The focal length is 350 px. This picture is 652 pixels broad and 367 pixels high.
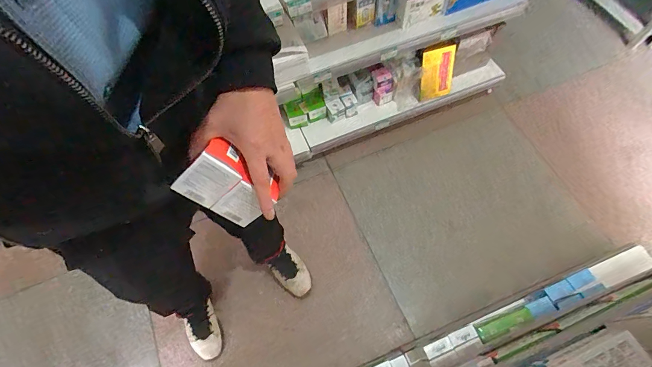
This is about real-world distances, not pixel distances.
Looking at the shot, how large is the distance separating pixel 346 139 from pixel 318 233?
0.401 m

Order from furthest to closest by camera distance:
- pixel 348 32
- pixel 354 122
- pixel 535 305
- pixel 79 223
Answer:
1. pixel 354 122
2. pixel 348 32
3. pixel 535 305
4. pixel 79 223

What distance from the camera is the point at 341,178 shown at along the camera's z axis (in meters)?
1.401

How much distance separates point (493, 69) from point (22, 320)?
200.1 centimetres

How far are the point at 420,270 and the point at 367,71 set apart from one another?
0.765m

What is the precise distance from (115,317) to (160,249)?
2.811ft

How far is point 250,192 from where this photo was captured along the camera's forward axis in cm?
42.8

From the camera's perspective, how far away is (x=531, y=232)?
57.14 inches

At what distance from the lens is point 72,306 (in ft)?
4.041

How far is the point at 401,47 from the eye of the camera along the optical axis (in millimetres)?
1222

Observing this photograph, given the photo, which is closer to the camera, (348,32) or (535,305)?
(535,305)

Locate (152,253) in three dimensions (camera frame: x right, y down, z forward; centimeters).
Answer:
(-29.9, 12.0, 58.9)

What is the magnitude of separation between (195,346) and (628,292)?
117.3 cm

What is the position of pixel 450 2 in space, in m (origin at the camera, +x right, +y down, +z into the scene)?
(0.402, -0.582, 1.153)

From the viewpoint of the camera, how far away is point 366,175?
143.2 cm

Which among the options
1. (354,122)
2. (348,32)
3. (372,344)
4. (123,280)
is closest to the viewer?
(123,280)

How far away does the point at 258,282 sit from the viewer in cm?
120.5

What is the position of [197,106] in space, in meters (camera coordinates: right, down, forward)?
(-0.168, -0.100, 0.458)

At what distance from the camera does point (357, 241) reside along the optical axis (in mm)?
1276

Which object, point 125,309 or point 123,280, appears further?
point 125,309

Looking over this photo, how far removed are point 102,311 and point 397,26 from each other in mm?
1441

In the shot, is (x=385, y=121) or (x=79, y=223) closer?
(x=79, y=223)

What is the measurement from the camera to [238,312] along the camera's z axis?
3.907 ft
